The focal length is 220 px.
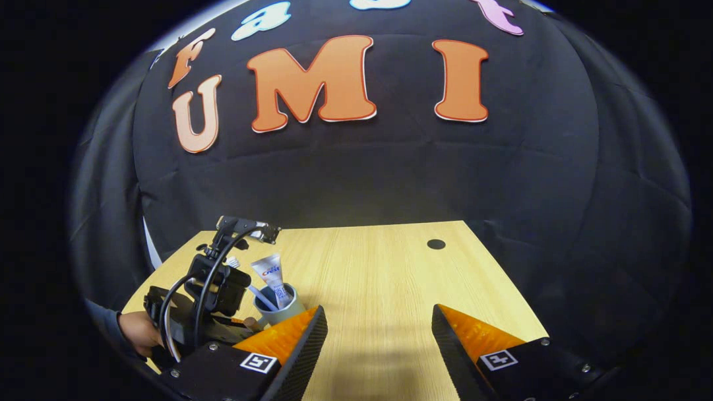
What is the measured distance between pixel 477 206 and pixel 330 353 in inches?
24.02

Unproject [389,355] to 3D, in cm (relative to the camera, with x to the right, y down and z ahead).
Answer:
(4.8, 26.3, 24.7)

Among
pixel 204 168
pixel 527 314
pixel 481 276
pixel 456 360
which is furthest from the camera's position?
pixel 204 168

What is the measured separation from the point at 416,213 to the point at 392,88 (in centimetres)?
42.0

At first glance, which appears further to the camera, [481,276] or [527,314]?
[481,276]

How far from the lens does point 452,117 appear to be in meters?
0.494

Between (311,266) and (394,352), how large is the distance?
322 mm

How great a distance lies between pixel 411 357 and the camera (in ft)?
0.777

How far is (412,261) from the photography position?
488mm

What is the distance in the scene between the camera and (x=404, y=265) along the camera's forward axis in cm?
47.9

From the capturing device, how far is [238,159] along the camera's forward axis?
24.46 inches

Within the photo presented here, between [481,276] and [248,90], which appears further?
[248,90]

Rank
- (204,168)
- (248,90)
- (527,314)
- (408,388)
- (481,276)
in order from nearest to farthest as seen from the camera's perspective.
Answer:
(408,388) → (527,314) → (481,276) → (248,90) → (204,168)

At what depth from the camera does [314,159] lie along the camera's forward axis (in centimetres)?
60.1

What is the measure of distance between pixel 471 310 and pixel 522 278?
562mm

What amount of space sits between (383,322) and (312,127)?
54.6 centimetres

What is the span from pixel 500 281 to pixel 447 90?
54.0 cm

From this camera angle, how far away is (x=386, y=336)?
28.5 cm

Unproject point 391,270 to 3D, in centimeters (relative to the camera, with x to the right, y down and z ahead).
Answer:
(8.0, 17.9, 46.4)

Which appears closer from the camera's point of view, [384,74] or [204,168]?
[384,74]

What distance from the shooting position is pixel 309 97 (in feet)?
1.666

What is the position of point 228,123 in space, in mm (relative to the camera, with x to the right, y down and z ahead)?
(-400, -294, 559)

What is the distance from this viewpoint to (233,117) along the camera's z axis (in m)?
0.549
